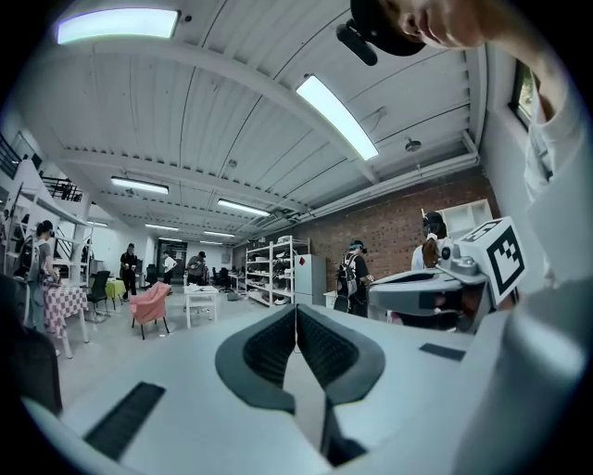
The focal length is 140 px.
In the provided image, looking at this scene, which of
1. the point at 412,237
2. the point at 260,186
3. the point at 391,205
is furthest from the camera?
the point at 260,186

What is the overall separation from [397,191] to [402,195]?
0.421ft

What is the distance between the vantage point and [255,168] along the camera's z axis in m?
2.260

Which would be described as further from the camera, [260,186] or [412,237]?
[260,186]

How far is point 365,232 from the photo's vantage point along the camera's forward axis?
8.741ft

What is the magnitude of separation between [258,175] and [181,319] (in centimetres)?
358.1

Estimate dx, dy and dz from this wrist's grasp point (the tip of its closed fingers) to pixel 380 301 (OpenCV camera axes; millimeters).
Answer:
(89, 21, 29)

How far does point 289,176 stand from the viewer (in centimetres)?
254.6

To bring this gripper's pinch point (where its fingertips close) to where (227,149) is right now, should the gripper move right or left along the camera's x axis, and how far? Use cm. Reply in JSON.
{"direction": "left", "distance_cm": 101.6}

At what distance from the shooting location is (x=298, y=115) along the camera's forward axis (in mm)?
1133

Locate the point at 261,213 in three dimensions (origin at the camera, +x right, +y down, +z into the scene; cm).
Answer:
(-79.1, -55.4, 322.0)

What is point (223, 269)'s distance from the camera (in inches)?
246.85

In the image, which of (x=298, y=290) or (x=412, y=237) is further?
(x=298, y=290)

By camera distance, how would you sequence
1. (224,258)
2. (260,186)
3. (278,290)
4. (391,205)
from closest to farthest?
(391,205) → (260,186) → (278,290) → (224,258)

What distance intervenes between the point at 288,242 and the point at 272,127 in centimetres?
247.9

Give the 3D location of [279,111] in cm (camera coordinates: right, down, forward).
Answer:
(-18.1, -141.8, 126.9)

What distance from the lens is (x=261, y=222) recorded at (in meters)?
4.428

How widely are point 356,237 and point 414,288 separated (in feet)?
9.649

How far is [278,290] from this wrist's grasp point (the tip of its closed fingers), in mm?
3912

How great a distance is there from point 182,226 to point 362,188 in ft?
20.972

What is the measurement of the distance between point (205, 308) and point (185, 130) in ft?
13.739

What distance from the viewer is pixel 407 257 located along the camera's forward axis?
2.015 meters

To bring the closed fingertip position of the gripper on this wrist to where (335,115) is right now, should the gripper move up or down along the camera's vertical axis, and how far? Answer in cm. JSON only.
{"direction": "up", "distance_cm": 114.3}

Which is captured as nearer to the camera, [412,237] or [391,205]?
[412,237]

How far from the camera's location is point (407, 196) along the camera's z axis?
6.810ft

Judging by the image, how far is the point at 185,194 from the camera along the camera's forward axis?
284.6 centimetres

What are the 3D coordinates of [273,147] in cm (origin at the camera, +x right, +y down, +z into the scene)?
(-31.4, -129.9, 182.7)
